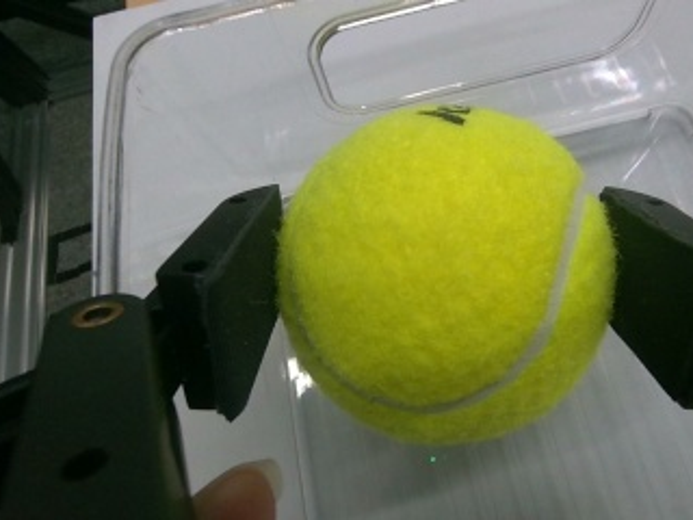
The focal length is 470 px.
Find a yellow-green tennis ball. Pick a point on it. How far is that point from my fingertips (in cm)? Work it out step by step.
Where the fingertips would meet: pixel (430, 239), depth: about 10.8 cm
Yellow-green tennis ball: pixel (445, 256), depth: about 6.0 cm
Forward = object depth - fingertip depth = 6.0 - 10.8 = -4.8 cm
Right of the fingertips: about 0.0 cm
Down from the fingertips: about 0.4 cm
Total distance = sqrt(forward^2 + right^2 + down^2) = sqrt((-4.8)^2 + 0.0^2 + 0.4^2) = 4.8 cm
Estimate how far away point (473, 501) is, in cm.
12.3
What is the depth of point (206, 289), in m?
0.072
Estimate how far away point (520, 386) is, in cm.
6.8
